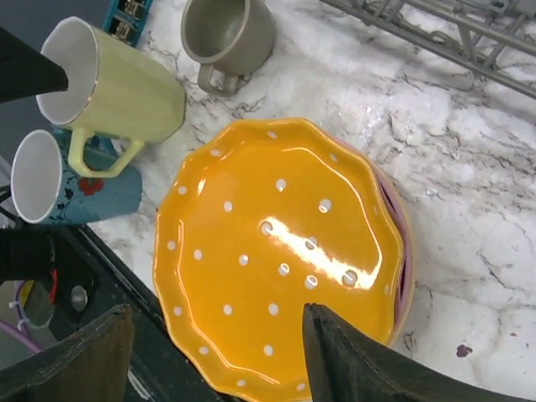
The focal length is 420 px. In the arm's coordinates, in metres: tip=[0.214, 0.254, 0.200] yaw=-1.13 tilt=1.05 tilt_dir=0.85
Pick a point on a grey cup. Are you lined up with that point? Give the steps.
Grey cup: pixel (219, 39)
Spot straight below the gripper: (352, 297)
Offset right in the picture ≈ -0.119 m
Offset up in the picture ≈ 0.220 m
Picture right, in the arm's axes = (cos(yaw), sin(yaw)) = (cos(-1.13), sin(-1.13)) = (0.427, -0.904)
Picture up, in the arm's axes = (-sin(yaw), cos(yaw)) = (0.904, 0.427)
Move = offset right × picture right + offset up × picture up = -0.119 × (0.427, -0.904) + 0.220 × (0.904, 0.427) = (0.148, 0.202) m
Goal = tip + move = (0.214, 0.254) + (0.148, 0.202) = (0.362, 0.456) m
Distance to move = √(0.148² + 0.202²) = 0.250 m
Lined up (within 0.02 m)? 0.250 ≥ 0.02, so no
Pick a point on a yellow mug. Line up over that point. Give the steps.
Yellow mug: pixel (120, 95)
Spot straight below the gripper: (352, 297)
Offset right in the picture ≈ -0.167 m
Offset up in the picture ≈ 0.159 m
Picture right, in the arm's axes = (cos(yaw), sin(yaw)) = (cos(-1.13), sin(-1.13)) = (0.427, -0.904)
Picture up, in the arm's axes = (-sin(yaw), cos(yaw)) = (0.904, 0.427)
Move = offset right × picture right + offset up × picture up = -0.167 × (0.427, -0.904) + 0.159 × (0.904, 0.427) = (0.072, 0.219) m
Goal = tip + move = (0.214, 0.254) + (0.072, 0.219) = (0.286, 0.473) m
Distance to move = √(0.072² + 0.219²) = 0.231 m
Lined up before the move (within 0.02 m)? 0.231 ≥ 0.02, so no
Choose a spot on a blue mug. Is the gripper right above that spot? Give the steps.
Blue mug: pixel (48, 191)
Spot straight below the gripper: (352, 297)
Offset right in the picture ≈ -0.263 m
Offset up in the picture ≈ 0.094 m
Picture right, in the arm's axes = (cos(yaw), sin(yaw)) = (cos(-1.13), sin(-1.13)) = (0.427, -0.904)
Picture up, in the arm's axes = (-sin(yaw), cos(yaw)) = (0.904, 0.427)
Move = offset right × picture right + offset up × picture up = -0.263 × (0.427, -0.904) + 0.094 × (0.904, 0.427) = (-0.027, 0.278) m
Goal = tip + move = (0.214, 0.254) + (-0.027, 0.278) = (0.187, 0.532) m
Distance to move = √((-0.027)² + 0.278²) = 0.279 m
Lined up (within 0.02 m)? 0.279 ≥ 0.02, so no
